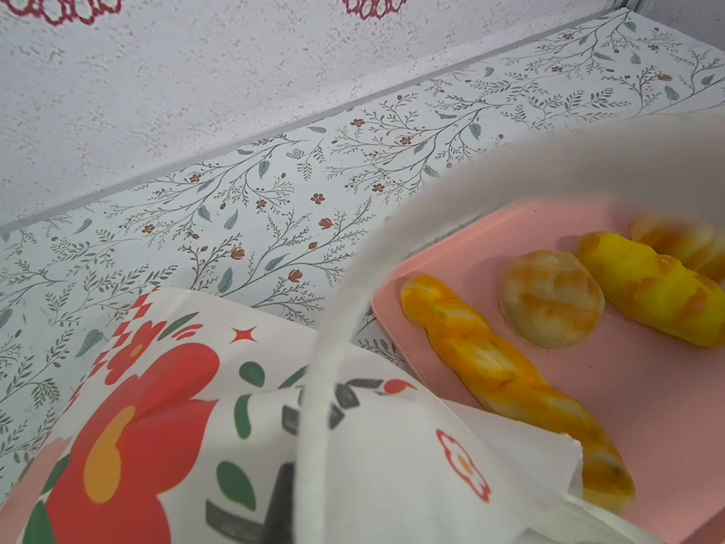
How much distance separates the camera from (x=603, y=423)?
311 mm

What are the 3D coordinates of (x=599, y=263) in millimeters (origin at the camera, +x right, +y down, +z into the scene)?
(205, -7, 363)

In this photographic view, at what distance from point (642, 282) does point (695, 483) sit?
0.136 m

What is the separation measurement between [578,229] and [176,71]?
49.3 cm

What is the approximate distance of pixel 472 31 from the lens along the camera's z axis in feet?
2.027

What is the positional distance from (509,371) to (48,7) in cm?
54.2

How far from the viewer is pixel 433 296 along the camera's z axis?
0.332 m

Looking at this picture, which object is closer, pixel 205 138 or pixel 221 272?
pixel 221 272

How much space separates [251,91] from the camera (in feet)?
1.642

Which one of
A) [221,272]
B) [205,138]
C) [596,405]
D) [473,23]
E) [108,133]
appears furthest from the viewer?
[473,23]

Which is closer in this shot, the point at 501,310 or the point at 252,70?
the point at 501,310

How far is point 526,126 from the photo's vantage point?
0.517 m

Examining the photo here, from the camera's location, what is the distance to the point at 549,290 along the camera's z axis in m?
0.322

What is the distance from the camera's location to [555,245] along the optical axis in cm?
40.3

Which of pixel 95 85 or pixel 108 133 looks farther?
pixel 108 133

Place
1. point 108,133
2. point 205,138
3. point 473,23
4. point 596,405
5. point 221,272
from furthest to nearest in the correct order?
point 473,23
point 205,138
point 108,133
point 221,272
point 596,405

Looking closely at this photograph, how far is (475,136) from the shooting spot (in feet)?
1.667

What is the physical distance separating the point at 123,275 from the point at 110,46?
0.247m

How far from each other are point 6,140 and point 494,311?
0.580 metres

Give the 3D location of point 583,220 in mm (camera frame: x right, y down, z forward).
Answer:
(223, -49, 422)

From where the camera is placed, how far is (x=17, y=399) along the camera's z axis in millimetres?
303

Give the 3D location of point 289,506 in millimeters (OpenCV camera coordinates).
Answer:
(-16, 46, 75)

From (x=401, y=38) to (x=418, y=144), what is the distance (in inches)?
7.16
